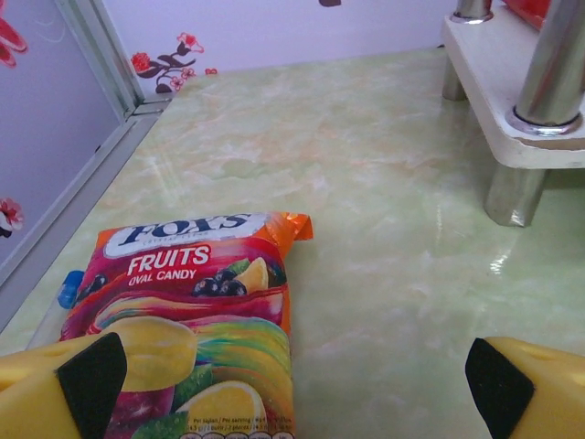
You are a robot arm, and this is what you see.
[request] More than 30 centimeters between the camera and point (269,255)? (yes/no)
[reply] no
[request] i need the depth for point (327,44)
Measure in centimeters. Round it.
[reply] about 42 centimeters
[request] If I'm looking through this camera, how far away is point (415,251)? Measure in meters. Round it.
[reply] about 0.21 meters
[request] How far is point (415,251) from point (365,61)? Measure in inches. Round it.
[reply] about 11 inches
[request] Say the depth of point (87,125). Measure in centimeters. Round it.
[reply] about 43 centimeters
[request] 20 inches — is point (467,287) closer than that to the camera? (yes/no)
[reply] yes
